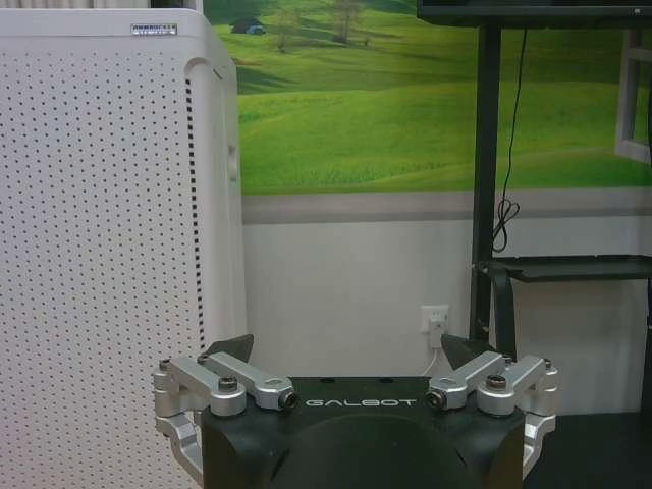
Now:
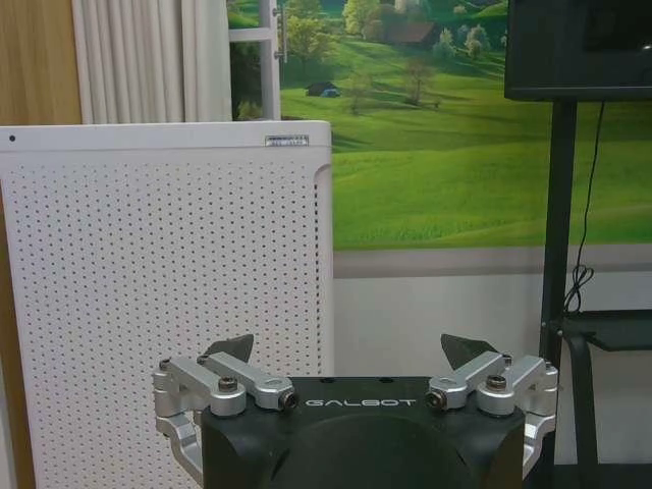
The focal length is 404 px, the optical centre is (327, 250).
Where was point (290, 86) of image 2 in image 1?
[216, 22]
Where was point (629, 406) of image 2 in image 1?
[567, 358]
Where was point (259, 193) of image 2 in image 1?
[126, 87]
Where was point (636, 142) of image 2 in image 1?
[570, 83]
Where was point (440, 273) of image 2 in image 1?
[372, 218]
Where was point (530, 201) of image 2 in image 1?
[463, 143]
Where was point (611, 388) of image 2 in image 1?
[550, 339]
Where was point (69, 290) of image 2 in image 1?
out of view
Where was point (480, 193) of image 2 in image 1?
[412, 135]
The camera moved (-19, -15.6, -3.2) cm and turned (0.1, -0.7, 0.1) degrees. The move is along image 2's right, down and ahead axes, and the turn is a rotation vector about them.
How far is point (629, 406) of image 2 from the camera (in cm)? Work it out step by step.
In image 1: (567, 358)
Lens distortion: small
Without the rotation = (567, 358) rotated by (-0.1, 0.7, -0.1) degrees = (574, 359)
Shift in x = 574 - 629 = -55 px
Pixels from centre = 574 - 327 = 247 px
Depth = (focal length * move right - pixels from centre * move ahead) / shift = (404 * (-19) - 247 * (-3.2)) / (-55) = (-7676 - (-790.4)) / (-55) = -6885.6 / (-55) = 125.2 cm
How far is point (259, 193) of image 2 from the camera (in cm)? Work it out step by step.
In image 1: (126, 87)
Lens distortion: small
Without the rotation = (126, 87) rotated by (-0.1, 0.7, -0.1) degrees = (132, 89)
Shift in x = 132 - 259 = -127 px
Pixels from centre = 132 - 327 = -195 px
Depth = (focal length * move right - pixels from centre * move ahead) / shift = (404 * (-19) - (-195) * (-3.2)) / (-127) = (-7676 - 624) / (-127) = -8300 / (-127) = 65.4 cm
